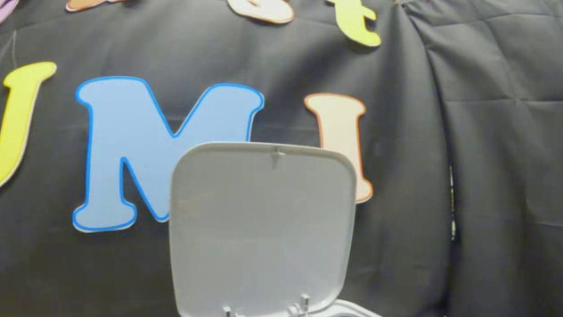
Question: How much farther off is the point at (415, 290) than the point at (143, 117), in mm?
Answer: 206

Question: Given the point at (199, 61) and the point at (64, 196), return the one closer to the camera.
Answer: point at (64, 196)

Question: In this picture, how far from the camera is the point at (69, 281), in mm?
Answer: 398

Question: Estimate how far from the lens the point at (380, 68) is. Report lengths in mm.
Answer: 939

